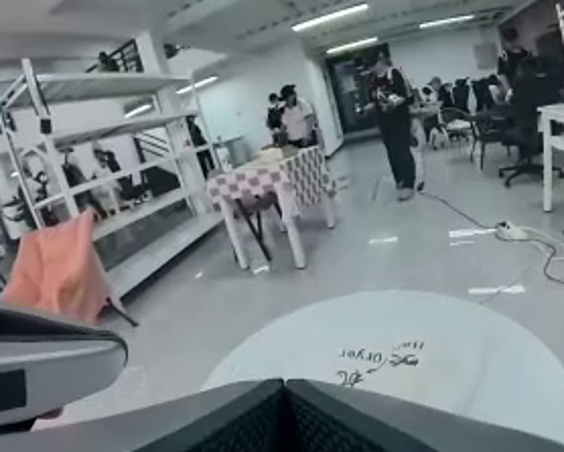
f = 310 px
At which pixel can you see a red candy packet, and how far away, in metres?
No red candy packet in view, so I can't say.
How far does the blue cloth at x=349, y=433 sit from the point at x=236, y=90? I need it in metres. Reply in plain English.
I'd need a view that shows the blue cloth, and this one doesn't.
Give a pixel on a pink cloth, and its distance along the optical axis in metres.
x=53, y=272, 1.63 metres
Give a pixel on any table, and its distance along the optical axis in metres.
x=498, y=380, 0.30 metres
